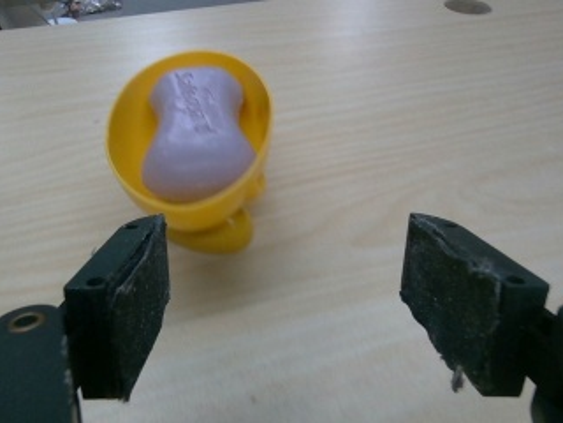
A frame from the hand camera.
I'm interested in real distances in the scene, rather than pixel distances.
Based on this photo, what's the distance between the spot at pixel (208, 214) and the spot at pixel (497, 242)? 0.156 m
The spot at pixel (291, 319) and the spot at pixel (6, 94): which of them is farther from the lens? the spot at pixel (6, 94)
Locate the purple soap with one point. (196, 133)
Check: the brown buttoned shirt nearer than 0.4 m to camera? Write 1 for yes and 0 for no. brown buttoned shirt not found
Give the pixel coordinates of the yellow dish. (187, 154)
